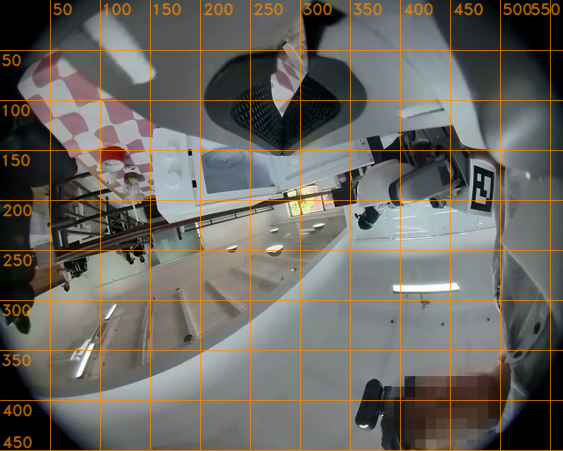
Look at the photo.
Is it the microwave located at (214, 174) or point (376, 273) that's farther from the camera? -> point (376, 273)
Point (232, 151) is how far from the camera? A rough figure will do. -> 0.5 metres
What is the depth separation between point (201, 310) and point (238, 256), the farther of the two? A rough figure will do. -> 3.0 metres
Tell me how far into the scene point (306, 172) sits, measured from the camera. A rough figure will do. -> 0.5 metres
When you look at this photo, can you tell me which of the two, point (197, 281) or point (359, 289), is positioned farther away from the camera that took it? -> point (197, 281)
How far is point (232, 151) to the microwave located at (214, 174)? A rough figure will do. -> 0.2 metres
